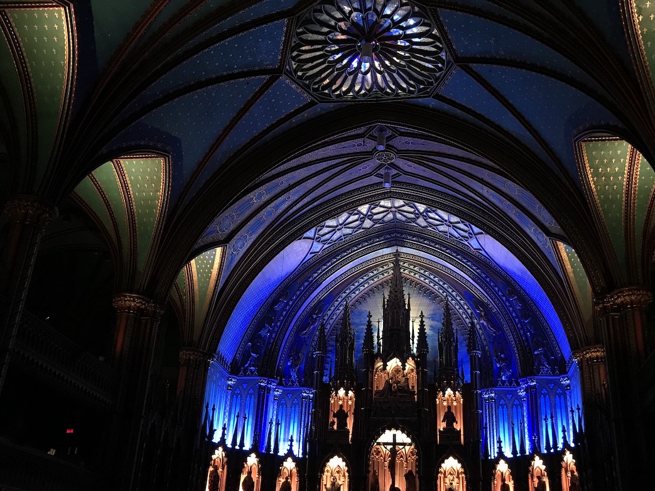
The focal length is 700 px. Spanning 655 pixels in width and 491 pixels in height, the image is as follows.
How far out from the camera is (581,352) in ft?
68.8

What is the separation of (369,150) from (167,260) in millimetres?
7430

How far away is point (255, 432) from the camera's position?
996 inches

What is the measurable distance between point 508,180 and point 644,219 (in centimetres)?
487

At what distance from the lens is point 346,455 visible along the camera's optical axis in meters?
24.6

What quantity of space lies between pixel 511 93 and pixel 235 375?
47.4ft

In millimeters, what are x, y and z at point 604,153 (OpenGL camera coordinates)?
(6845, 2274, -16892)

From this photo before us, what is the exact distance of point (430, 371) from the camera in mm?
27491

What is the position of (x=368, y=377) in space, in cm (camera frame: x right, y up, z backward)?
(155, -489, -2577)

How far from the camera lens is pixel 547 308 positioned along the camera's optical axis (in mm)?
24373

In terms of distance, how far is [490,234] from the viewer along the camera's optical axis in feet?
77.6

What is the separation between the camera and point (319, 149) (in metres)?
21.6

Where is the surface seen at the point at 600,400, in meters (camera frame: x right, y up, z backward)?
(7.94, -4.51, -19.83)

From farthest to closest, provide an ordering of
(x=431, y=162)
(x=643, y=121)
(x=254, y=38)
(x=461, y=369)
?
(x=461, y=369)
(x=431, y=162)
(x=254, y=38)
(x=643, y=121)

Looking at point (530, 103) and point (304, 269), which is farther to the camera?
point (304, 269)

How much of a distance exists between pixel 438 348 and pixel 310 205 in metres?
7.59

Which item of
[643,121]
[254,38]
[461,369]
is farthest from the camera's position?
[461,369]

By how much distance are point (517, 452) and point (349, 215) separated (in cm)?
1045

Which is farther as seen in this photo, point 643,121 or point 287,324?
point 287,324

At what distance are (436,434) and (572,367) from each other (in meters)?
5.32

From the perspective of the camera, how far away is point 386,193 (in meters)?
24.9

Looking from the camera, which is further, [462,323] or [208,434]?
[462,323]

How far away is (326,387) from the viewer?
2583 cm
